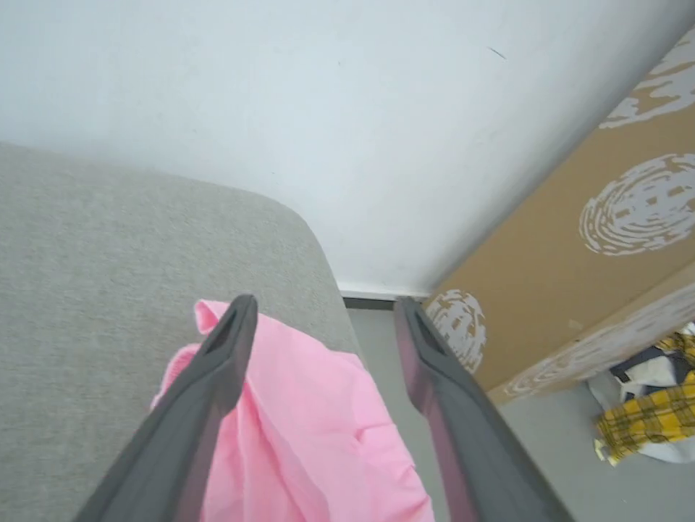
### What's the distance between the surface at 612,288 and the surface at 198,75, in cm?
roughly 64.0 cm

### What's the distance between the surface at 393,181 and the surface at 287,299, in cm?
roughly 35.8 cm

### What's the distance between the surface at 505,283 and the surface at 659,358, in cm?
roughly 49.2 cm

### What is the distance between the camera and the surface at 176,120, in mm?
roughly 435 mm

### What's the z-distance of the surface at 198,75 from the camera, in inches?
roughly 16.0 in

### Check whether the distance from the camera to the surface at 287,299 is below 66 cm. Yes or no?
yes

